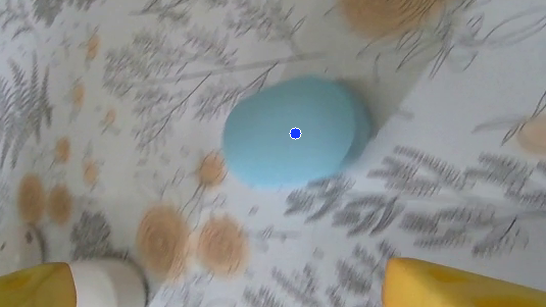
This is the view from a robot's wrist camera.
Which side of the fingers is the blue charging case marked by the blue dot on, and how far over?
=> right by 0.026 m
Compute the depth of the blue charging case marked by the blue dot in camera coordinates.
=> 0.152 m
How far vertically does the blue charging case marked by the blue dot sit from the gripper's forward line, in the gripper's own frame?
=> up by 0.006 m
